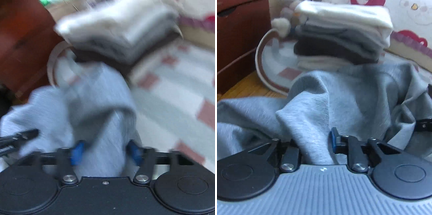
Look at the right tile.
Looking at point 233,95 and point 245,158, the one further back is point 233,95.
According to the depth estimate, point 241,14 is 26.2cm from the camera.
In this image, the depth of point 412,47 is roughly 48.2cm.
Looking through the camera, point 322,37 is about 32.6cm away.
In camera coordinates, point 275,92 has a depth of 38.1cm.
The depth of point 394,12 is 41.2cm.
